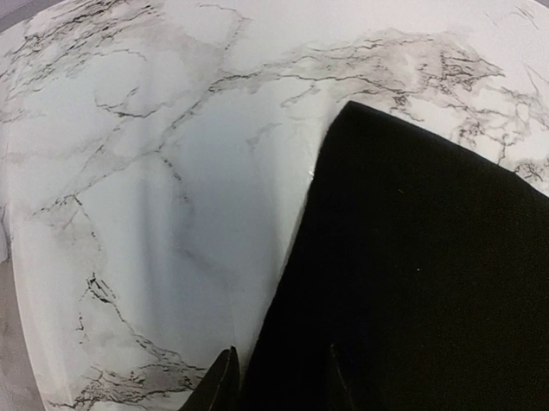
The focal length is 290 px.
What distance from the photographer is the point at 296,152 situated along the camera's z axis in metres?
0.099

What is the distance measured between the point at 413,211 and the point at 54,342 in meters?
0.159

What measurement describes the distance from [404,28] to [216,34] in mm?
79

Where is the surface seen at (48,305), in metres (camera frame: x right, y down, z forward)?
(-0.099, 0.043, 0.096)

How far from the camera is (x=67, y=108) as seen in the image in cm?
10.1

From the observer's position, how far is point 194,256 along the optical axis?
0.319ft

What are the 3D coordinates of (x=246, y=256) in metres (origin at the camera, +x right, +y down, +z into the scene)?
(-0.009, 0.017, 0.097)

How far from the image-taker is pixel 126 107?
0.100 meters

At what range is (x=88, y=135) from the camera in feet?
0.328

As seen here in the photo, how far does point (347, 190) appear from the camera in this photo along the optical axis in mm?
96

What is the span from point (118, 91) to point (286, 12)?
0.075 meters

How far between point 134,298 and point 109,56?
0.101 meters

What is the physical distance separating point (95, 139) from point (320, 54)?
0.309ft

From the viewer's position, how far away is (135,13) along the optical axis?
4.06 inches

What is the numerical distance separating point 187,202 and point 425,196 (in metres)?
0.084

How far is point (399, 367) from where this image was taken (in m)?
0.089

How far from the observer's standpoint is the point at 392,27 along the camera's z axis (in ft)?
0.335

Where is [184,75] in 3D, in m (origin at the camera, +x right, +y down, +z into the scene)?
(-0.034, -0.050, 0.101)
